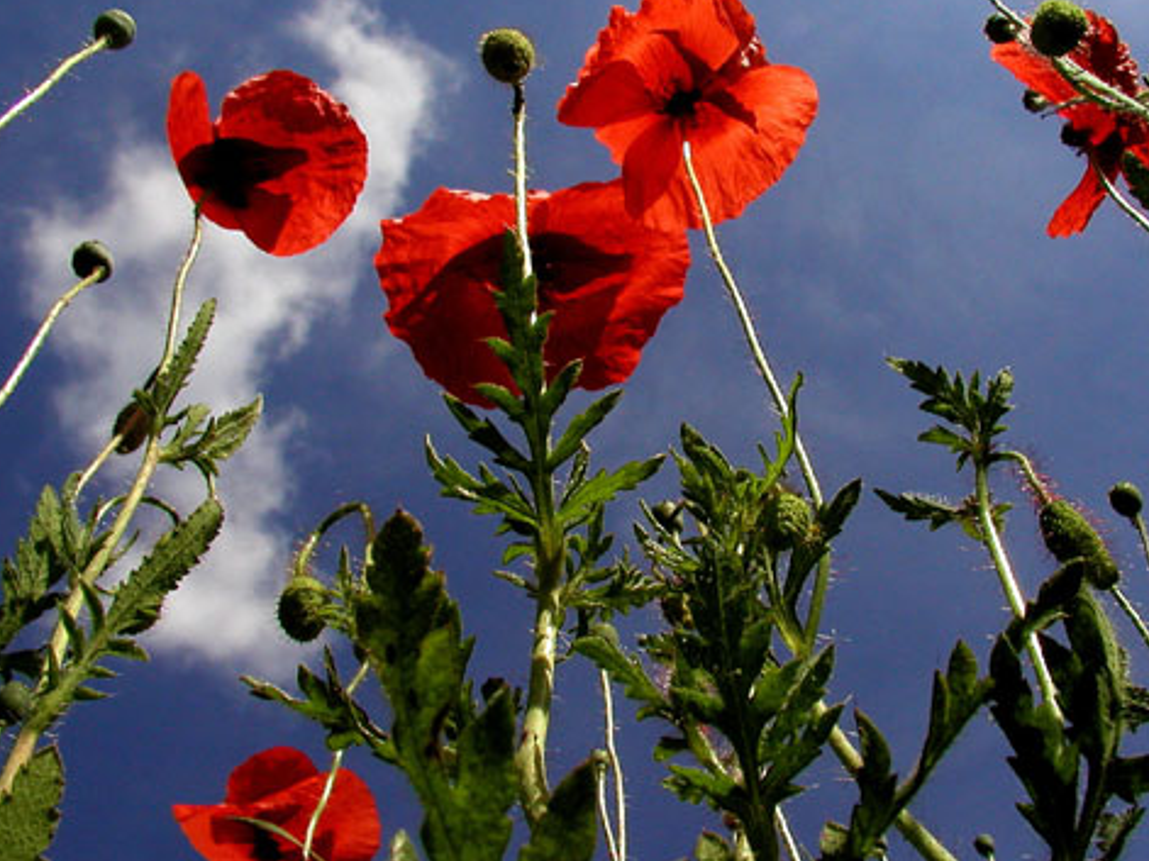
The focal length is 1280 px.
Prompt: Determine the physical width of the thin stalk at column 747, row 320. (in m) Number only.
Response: 0.003

